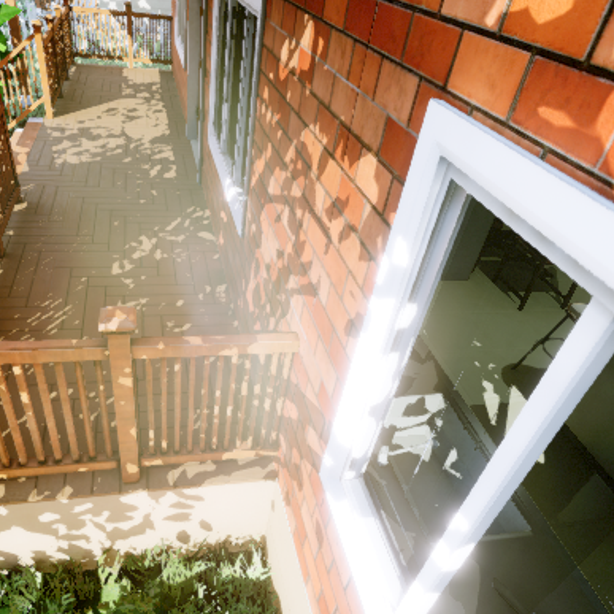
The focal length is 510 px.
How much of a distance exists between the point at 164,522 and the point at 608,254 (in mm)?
2711

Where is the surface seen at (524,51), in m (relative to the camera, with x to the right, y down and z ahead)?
(0.38, -0.45, 1.00)

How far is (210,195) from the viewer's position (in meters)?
5.28

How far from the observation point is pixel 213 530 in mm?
2954

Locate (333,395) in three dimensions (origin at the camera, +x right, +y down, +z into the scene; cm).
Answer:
(9, 35, 192)

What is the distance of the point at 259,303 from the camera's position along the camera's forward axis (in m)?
3.14

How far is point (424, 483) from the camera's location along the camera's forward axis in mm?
2094

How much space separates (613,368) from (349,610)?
2199mm

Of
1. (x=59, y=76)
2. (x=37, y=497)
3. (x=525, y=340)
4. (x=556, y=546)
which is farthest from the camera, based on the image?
(x=59, y=76)

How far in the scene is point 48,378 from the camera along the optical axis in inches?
122

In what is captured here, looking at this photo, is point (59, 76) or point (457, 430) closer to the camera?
point (457, 430)

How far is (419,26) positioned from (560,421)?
0.99 metres

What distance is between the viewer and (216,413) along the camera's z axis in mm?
2490

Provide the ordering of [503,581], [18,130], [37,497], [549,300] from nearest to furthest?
[503,581]
[37,497]
[549,300]
[18,130]

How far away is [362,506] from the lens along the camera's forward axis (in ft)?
5.83

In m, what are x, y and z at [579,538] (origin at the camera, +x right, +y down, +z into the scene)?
(1.47, 1.28, 2.83)

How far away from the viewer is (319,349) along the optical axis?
207cm

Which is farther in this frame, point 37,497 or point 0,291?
point 0,291

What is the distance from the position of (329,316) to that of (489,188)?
99 cm

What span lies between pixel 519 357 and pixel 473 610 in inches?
115

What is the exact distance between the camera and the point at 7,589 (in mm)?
2585

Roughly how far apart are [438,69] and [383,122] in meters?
0.28

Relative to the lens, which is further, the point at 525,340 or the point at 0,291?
the point at 525,340
